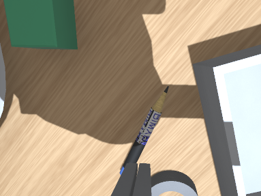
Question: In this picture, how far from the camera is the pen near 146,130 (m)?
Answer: 0.181 m

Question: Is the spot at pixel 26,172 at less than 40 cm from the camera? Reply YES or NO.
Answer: YES

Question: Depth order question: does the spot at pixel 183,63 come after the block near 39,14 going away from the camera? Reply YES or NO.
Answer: YES

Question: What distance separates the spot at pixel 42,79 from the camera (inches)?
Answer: 7.8 in

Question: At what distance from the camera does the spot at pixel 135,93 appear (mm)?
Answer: 187 mm

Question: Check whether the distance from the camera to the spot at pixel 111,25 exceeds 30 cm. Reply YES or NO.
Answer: NO

